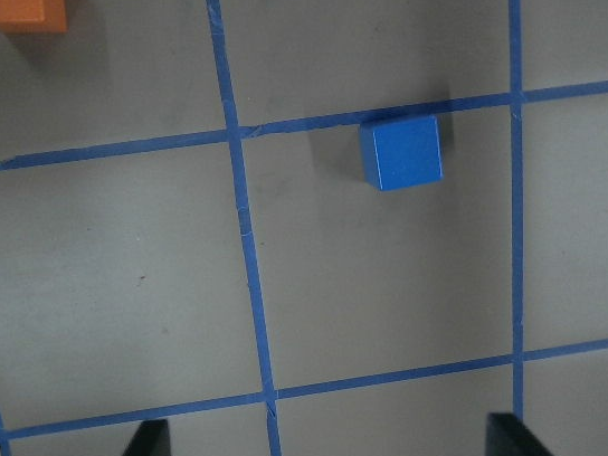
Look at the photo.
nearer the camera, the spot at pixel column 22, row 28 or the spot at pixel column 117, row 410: The spot at pixel column 22, row 28.
